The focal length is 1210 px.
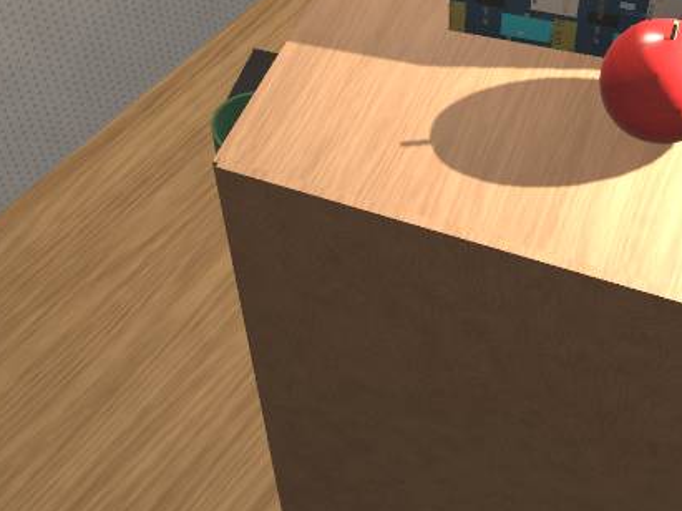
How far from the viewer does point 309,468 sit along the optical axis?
0.832 m

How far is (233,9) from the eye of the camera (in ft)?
5.967

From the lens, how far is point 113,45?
5.398 feet

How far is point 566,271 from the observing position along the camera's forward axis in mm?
551

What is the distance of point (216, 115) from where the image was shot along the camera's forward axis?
112.0 cm

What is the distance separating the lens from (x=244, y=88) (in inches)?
49.09

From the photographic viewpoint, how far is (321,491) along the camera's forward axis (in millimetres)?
855

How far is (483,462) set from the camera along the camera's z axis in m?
0.729
